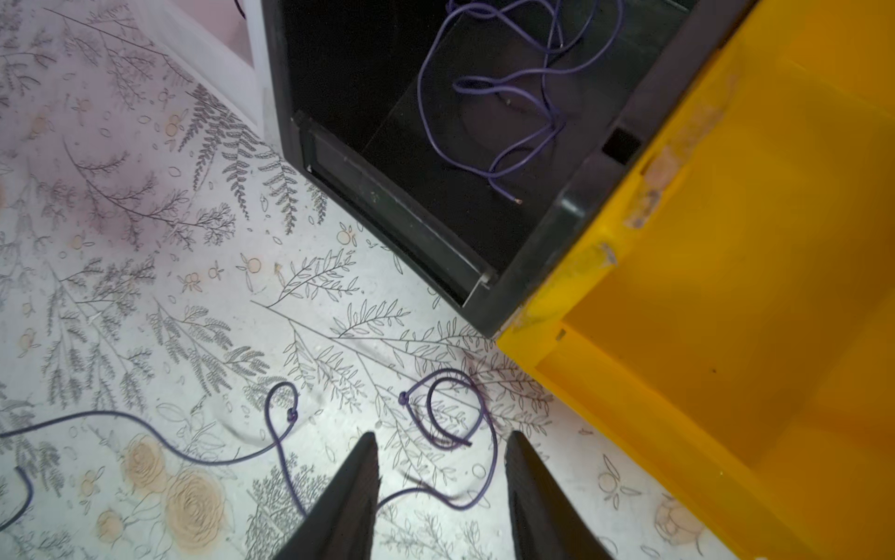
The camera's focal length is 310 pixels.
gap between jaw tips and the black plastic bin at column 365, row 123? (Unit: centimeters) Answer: 14.3 cm
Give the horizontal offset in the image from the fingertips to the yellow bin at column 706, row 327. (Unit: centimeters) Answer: right by 11.1 cm
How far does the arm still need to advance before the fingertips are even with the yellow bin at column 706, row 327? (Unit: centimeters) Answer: 4.8 cm
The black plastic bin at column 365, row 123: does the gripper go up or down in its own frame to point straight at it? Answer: up
